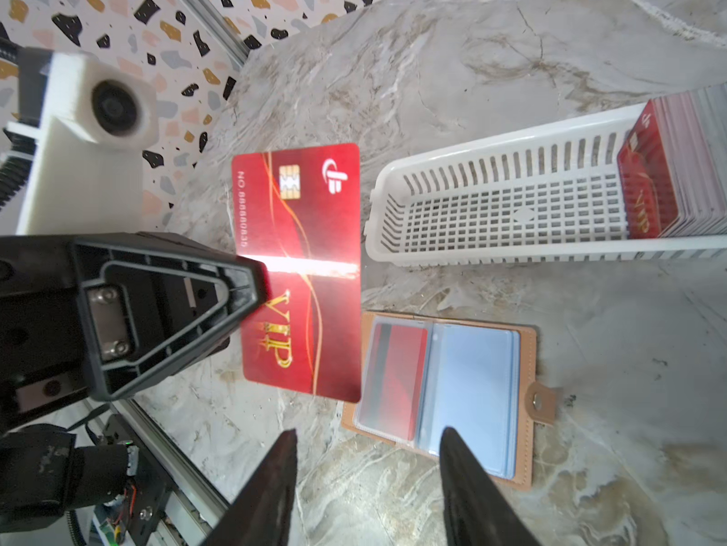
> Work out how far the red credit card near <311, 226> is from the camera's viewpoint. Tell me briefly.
Its depth is about 0.112 m.
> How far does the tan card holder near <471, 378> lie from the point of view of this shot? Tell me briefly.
Somewhere near 0.240 m.
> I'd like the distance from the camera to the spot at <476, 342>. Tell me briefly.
Maybe 0.247 m.
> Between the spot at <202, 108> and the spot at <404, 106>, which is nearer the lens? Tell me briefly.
The spot at <404, 106>, by the look of it.
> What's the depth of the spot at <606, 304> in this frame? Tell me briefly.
It's about 0.219 m away.
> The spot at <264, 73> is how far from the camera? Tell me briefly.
Roughly 0.646 m from the viewpoint.
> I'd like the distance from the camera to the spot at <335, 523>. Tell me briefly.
About 0.264 m.
